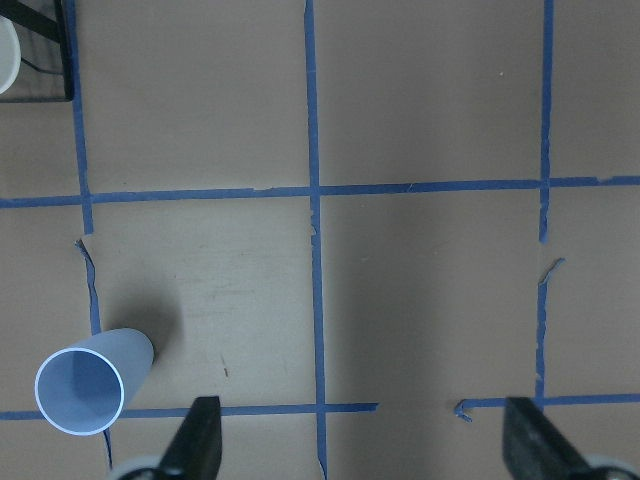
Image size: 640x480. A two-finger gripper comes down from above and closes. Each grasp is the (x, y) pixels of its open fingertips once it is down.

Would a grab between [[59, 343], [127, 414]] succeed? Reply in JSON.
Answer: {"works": true}

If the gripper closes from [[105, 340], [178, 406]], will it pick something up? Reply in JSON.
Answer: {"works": false, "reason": "finger_hits_object"}

